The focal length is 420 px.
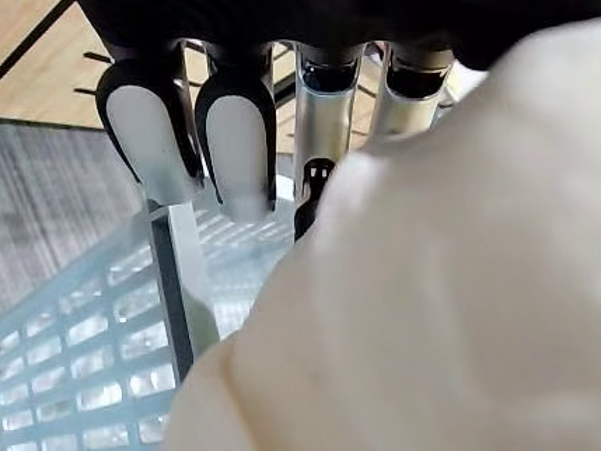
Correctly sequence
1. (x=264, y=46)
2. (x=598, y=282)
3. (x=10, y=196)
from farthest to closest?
(x=10, y=196)
(x=264, y=46)
(x=598, y=282)

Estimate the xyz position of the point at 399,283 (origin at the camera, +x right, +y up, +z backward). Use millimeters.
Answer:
(15, -9, -63)

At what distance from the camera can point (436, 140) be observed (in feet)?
0.223

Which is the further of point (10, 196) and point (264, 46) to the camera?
point (10, 196)

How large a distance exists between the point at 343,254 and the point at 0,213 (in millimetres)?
858

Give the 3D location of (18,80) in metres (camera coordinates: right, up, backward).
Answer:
(-0.437, 0.221, -0.685)

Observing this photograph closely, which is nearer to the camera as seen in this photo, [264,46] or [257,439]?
[257,439]

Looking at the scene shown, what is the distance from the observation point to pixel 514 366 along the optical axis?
0.180ft

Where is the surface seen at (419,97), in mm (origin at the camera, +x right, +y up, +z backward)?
(32, 33, -118)

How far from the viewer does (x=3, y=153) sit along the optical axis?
787 mm

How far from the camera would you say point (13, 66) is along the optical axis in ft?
2.150

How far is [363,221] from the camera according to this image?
0.225 feet

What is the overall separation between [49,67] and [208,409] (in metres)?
0.764

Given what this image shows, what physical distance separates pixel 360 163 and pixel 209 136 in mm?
38

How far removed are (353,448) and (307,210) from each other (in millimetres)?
75

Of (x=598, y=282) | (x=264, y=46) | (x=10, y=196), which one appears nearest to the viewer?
(x=598, y=282)

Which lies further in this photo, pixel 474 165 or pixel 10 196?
pixel 10 196

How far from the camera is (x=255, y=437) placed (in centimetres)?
6.2

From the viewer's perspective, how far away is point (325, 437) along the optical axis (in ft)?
0.200

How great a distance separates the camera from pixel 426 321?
0.060m

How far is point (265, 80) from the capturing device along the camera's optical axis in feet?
0.302
